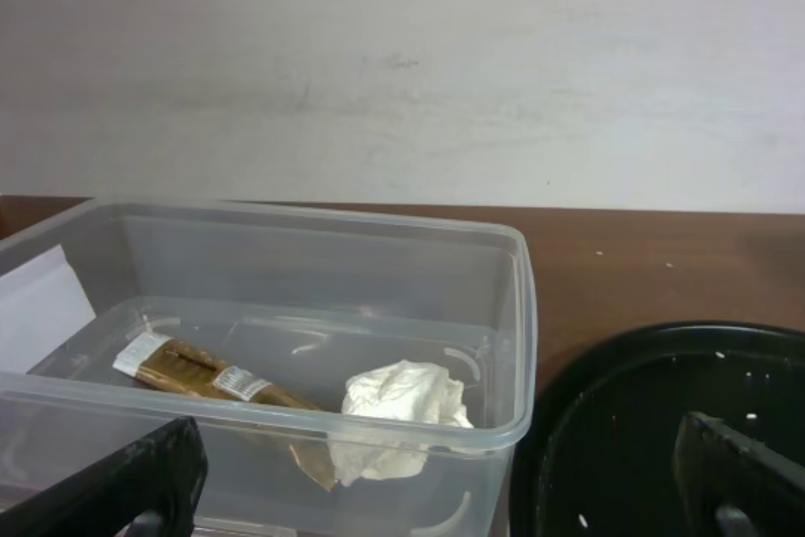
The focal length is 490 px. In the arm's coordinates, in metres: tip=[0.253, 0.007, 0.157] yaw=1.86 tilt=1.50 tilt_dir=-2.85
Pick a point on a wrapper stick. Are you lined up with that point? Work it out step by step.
Wrapper stick: at (204, 372)
Going straight down, the gripper lands: below the picture
Offset right in the picture ≈ -0.148 m
Offset up in the picture ≈ 0.167 m
Picture right, in the arm's axes = (cos(yaw), sin(yaw)) = (cos(1.86), sin(1.86)) = (-0.285, 0.958)
Picture up, in the arm's axes = (-sin(yaw), cos(yaw)) = (-0.958, -0.285)
Move = offset right · picture right + offset up · picture up = -0.148 · (-0.285, 0.958) + 0.167 · (-0.958, -0.285) = (-0.118, -0.189) m
Goal = tip + move = (0.253, 0.007) + (-0.118, -0.189) = (0.135, -0.182) m
Length of the move = √((-0.118)² + (-0.189)²) = 0.223 m
Lined up (within 0.02 m)? 0.223 ≥ 0.02, so no
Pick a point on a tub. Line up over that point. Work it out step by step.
Tub: at (458, 245)
Going straight down, the gripper lands: below the picture
Offset right in the picture ≈ 0.012 m
Offset up in the picture ≈ 0.232 m
Picture right, in the arm's axes = (cos(yaw), sin(yaw)) = (cos(1.86), sin(1.86)) = (-0.285, 0.958)
Picture up, in the arm's axes = (-sin(yaw), cos(yaw)) = (-0.958, -0.285)
Move = offset right · picture right + offset up · picture up = 0.012 · (-0.285, 0.958) + 0.232 · (-0.958, -0.285) = (-0.226, -0.055) m
Goal = tip + move = (0.253, 0.007) + (-0.226, -0.055) = (0.027, -0.048) m
Length of the move = √((-0.226)² + (-0.055)²) = 0.233 m
Lined up already (within 0.02 m)? 0.233 ≥ 0.02, so no
